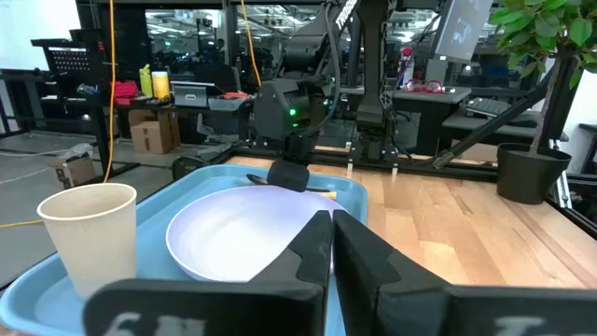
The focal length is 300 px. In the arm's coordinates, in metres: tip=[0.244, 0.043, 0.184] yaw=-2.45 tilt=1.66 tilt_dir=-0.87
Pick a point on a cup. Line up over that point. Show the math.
Cup: pixel (90, 241)
Spot straight below the gripper: below the picture
Error right in the picture ≈ -0.205 m
Error up in the picture ≈ 0.153 m
Picture right, in the arm's axes = (cos(yaw), sin(yaw)) = (cos(-2.45), sin(-2.45)) = (-0.770, -0.638)
Picture up, in the arm's axes = (-sin(yaw), cos(yaw)) = (0.638, -0.770)
Move = error right × picture right + error up × picture up = -0.205 × (-0.770, -0.638) + 0.153 × (0.638, -0.770) = (0.255, 0.013) m
Goal = tip + move = (0.244, 0.043) + (0.255, 0.013) = (0.499, 0.056) m
Distance to move = √(0.255² + 0.013²) = 0.255 m
Lined up already (within 0.02 m)? 0.255 ≥ 0.02, so no
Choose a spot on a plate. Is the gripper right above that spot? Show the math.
Plate: pixel (233, 230)
Spot straight below the gripper: below the picture
Error right in the picture ≈ -0.106 m
Error up in the picture ≈ 0.316 m
Picture right, in the arm's axes = (cos(yaw), sin(yaw)) = (cos(-2.45), sin(-2.45)) = (-0.770, -0.638)
Picture up, in the arm's axes = (-sin(yaw), cos(yaw)) = (0.638, -0.770)
Move = error right × picture right + error up × picture up = -0.106 × (-0.770, -0.638) + 0.316 × (0.638, -0.770) = (0.283, -0.176) m
Goal = tip + move = (0.244, 0.043) + (0.283, -0.176) = (0.527, -0.133) m
Distance to move = √(0.283² + (-0.176)²) = 0.333 m
Lined up (within 0.02 m)? 0.333 ≥ 0.02, so no
